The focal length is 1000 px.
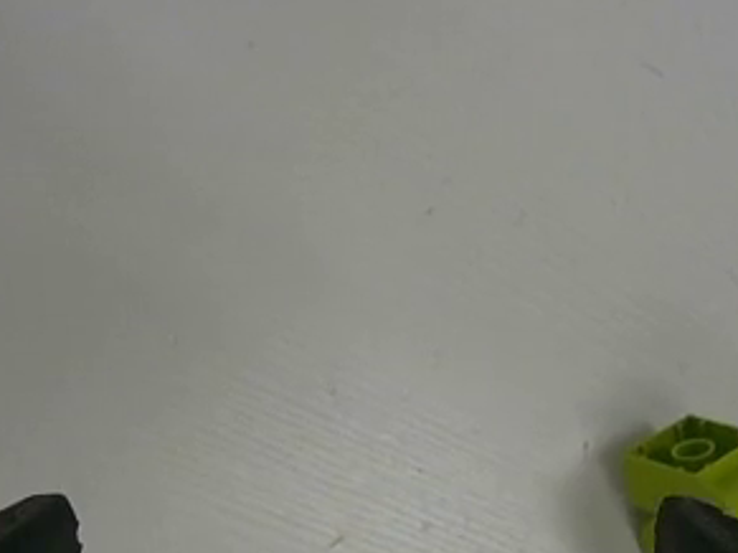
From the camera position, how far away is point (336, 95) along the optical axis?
325 millimetres

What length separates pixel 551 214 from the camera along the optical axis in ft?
1.120

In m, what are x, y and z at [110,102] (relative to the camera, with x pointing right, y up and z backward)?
(-0.075, 0.049, -0.300)

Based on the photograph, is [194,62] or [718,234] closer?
[194,62]

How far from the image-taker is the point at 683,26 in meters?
0.386

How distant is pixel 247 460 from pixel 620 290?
0.144m

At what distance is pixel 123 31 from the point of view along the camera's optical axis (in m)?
0.307

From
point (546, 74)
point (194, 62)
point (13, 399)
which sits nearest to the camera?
point (13, 399)

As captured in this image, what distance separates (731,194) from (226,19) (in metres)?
0.193

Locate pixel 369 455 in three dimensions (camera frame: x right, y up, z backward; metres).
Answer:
(0.000, -0.054, -0.295)

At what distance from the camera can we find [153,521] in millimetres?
269

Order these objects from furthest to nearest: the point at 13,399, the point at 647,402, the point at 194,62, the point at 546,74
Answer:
the point at 546,74 > the point at 647,402 > the point at 194,62 > the point at 13,399

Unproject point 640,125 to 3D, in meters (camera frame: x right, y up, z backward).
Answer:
(0.099, 0.054, -0.366)

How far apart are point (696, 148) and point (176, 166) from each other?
192 millimetres

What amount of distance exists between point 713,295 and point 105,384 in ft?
0.705

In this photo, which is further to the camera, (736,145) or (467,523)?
(736,145)

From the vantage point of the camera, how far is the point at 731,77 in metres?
0.388

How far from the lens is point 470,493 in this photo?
0.991ft

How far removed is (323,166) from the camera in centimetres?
31.7

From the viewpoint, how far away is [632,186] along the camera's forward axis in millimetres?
357

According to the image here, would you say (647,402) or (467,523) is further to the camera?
(647,402)

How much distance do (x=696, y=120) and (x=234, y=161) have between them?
0.178 metres

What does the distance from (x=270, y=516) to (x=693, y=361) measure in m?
0.162
